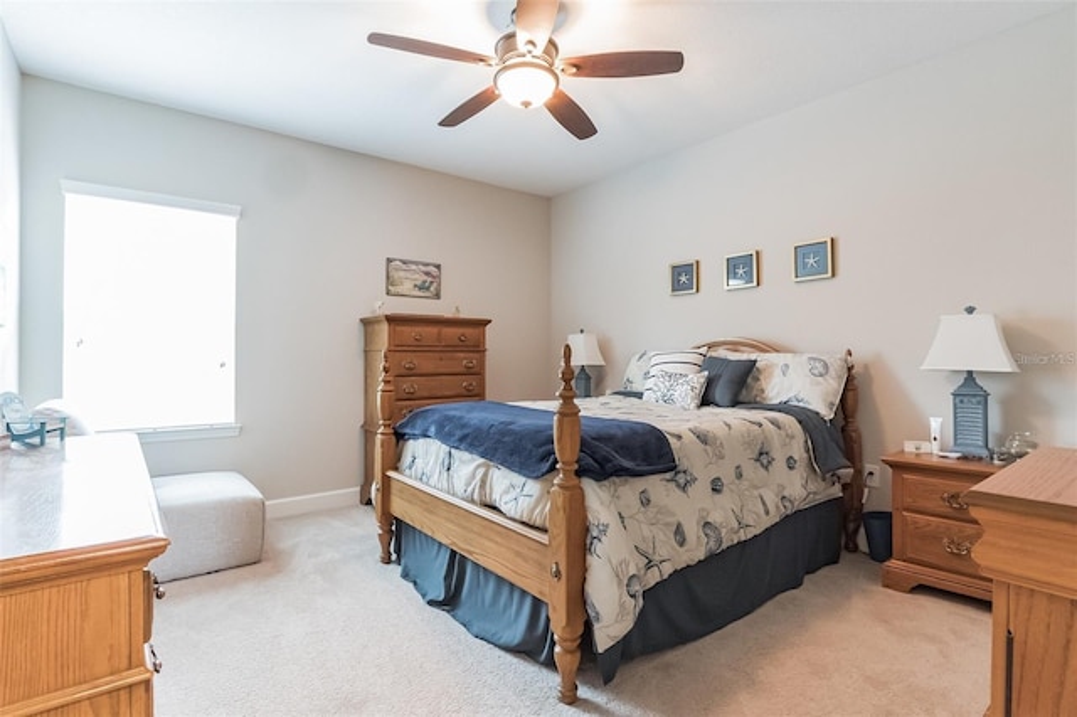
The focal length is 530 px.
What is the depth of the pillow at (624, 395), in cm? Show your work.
Edge pixels: (611, 392), (642, 396)
True size ~ 22.0 cm
Apparent size = sqrt((642 - 611)**2 + (396 - 392)**2) = 31 px
Distance = focal length * true size / apparent size = 530 * 22.0 / 31 = 376.1 cm
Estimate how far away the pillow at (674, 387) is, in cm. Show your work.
Edge pixels: (645, 381), (704, 392)
True size ~ 36.5 cm
Apparent size = sqrt((704 - 645)**2 + (392 - 381)**2) = 60 px
Distance = focal length * true size / apparent size = 530 * 36.5 / 60 = 322.4 cm
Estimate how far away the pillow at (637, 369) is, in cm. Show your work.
Edge pixels: (643, 351), (630, 391)
True size ~ 31.4 cm
Apparent size = sqrt((643 - 630)**2 + (391 - 351)**2) = 42 px
Distance = focal length * true size / apparent size = 530 * 31.4 / 42 = 396.2 cm
